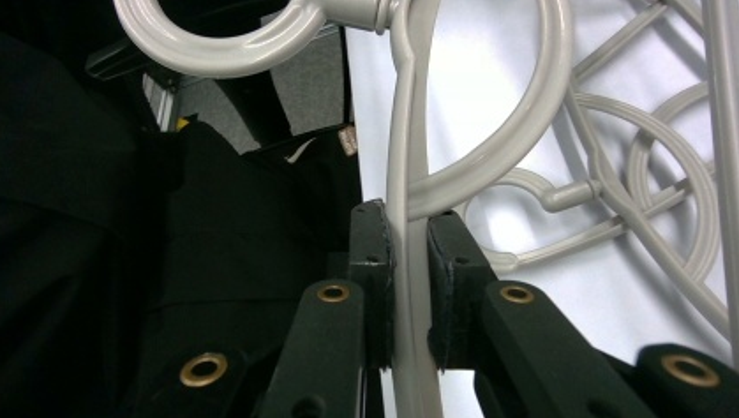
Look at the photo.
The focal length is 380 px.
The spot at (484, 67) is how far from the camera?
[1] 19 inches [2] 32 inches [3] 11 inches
[3]
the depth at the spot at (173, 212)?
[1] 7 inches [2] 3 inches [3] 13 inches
[3]
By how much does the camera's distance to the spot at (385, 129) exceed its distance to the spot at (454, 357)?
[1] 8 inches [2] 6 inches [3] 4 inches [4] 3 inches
[1]
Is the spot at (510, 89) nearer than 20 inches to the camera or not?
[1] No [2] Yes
[2]
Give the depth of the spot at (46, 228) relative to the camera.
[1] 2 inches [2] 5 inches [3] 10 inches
[3]
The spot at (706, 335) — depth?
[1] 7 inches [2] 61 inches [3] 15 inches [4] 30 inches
[1]
